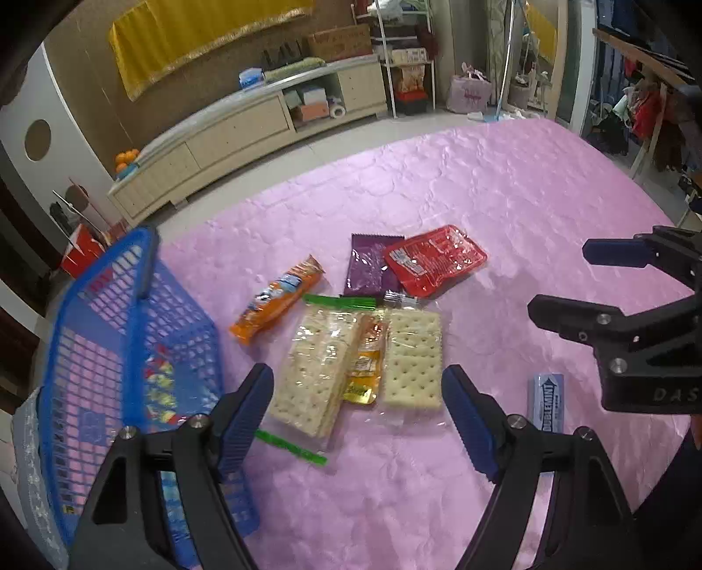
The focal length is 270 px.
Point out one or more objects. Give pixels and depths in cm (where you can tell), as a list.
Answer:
- cracker packs (356,363): 20.2 cm
- blue basket (105,333)

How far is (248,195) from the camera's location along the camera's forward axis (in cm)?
115.3

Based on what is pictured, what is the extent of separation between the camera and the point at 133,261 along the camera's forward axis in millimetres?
177

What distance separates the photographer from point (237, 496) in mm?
143

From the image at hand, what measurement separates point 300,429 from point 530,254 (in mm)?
268

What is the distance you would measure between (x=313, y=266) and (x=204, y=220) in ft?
3.826

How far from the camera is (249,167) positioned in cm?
131.1

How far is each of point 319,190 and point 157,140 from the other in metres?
1.495

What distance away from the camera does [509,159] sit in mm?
322

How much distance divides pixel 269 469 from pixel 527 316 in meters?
0.250

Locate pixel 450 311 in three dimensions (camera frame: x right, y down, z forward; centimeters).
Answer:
(8.1, 1.5, 21.9)

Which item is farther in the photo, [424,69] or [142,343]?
[424,69]

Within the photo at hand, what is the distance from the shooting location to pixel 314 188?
347 millimetres

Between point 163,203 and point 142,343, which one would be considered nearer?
point 142,343

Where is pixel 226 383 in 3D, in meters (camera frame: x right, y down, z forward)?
(-0.117, 0.081, 0.216)

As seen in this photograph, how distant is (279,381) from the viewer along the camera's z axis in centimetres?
20.0

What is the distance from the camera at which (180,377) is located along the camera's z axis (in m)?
0.205
